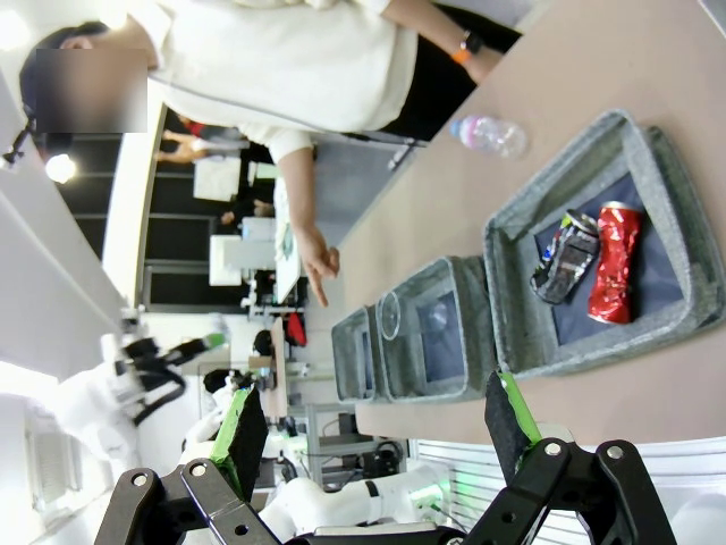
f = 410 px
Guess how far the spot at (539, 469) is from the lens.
~8.7 cm
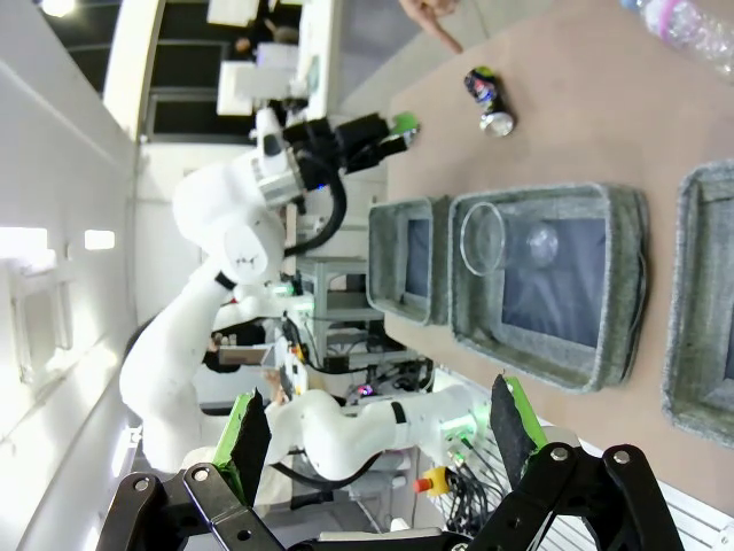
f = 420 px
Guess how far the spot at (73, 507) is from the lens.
~228.4 cm
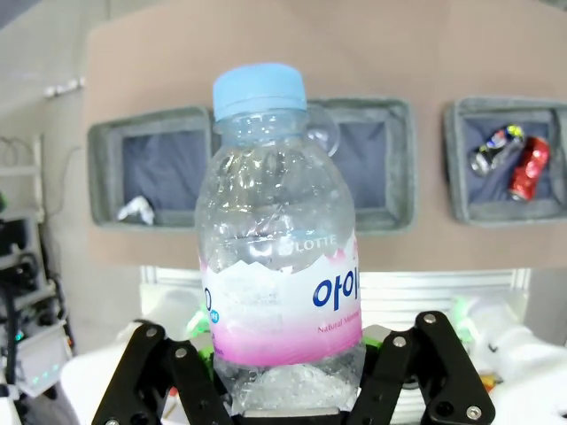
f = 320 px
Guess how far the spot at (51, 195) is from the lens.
~176.3 cm
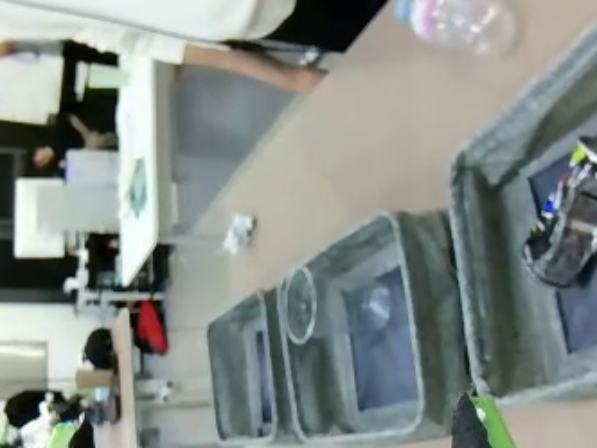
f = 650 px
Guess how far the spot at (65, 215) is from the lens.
~534.0 cm
